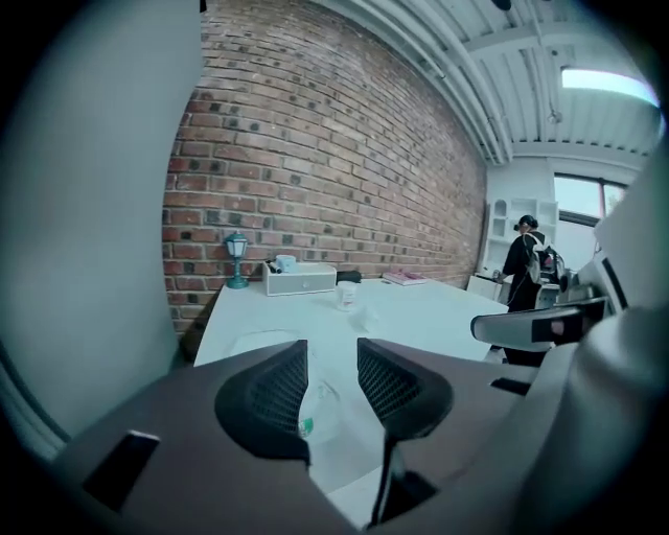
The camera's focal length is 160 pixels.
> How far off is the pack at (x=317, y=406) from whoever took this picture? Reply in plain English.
Maybe 16.1 centimeters.
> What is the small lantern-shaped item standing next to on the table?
A white box with a drawer
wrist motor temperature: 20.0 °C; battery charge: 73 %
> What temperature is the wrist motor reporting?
20.0 °C
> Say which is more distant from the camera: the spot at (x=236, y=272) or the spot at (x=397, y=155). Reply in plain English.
The spot at (x=397, y=155) is the farther one.
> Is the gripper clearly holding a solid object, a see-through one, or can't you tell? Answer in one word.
Unclear
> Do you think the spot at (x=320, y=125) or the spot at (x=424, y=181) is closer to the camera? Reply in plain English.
Pretty sure it's the spot at (x=320, y=125).
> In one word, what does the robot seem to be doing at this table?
Grasping
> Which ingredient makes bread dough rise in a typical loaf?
Yeast
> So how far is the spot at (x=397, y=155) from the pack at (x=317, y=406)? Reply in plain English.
Looks like 108.3 centimeters.
